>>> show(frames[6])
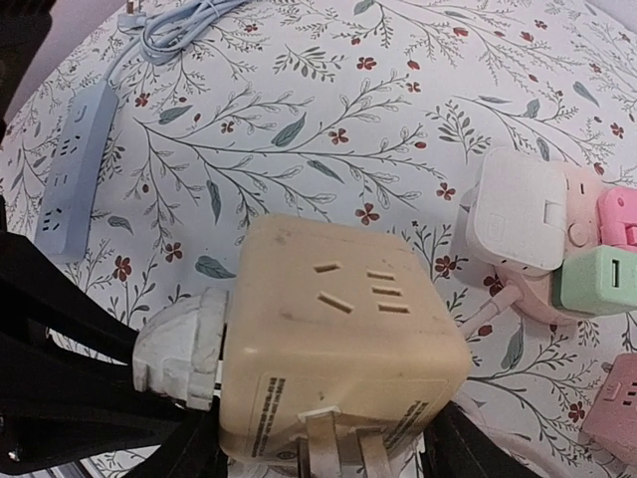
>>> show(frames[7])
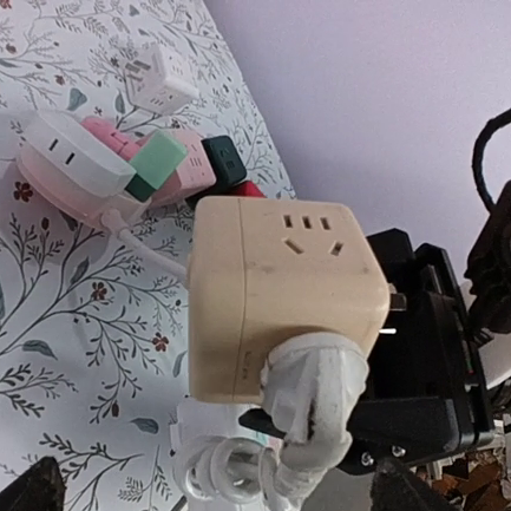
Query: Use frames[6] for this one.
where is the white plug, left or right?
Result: Right
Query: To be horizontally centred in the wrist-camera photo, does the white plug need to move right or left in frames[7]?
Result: Right
